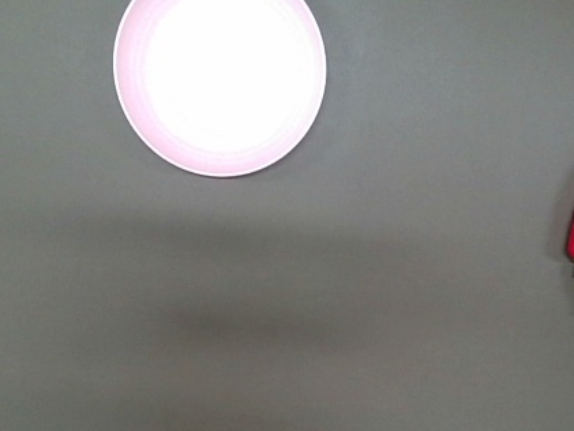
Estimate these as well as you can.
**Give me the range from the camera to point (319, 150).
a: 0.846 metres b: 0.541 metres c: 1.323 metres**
b

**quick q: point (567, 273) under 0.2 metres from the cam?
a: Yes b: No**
b

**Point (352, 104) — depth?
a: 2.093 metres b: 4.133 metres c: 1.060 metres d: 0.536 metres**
d

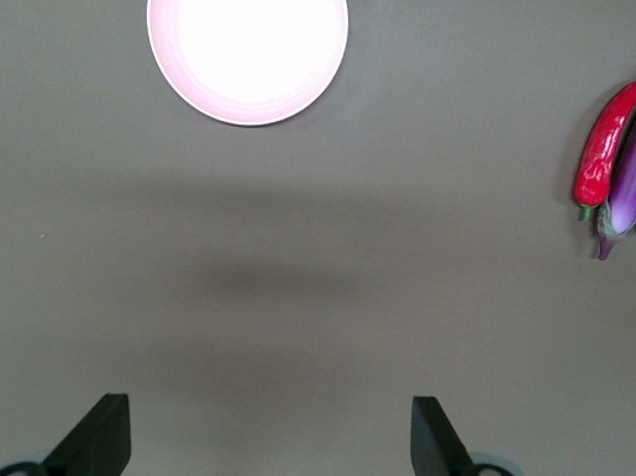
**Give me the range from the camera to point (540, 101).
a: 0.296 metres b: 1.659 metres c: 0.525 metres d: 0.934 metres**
c

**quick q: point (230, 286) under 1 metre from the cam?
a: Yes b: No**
a

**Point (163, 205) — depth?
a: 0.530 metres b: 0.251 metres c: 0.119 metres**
a

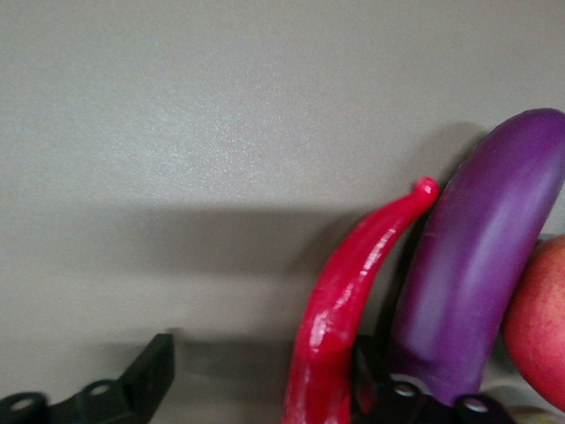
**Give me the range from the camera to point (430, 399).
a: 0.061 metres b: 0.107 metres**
b

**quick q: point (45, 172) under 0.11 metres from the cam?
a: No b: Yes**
a

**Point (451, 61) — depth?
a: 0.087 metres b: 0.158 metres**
b

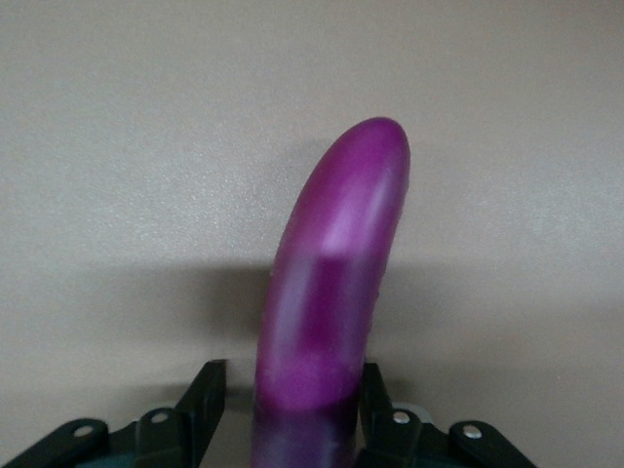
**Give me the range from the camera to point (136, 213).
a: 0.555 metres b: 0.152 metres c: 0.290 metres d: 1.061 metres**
b

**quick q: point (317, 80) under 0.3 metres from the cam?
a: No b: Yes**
b

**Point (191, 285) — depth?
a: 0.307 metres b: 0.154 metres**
b

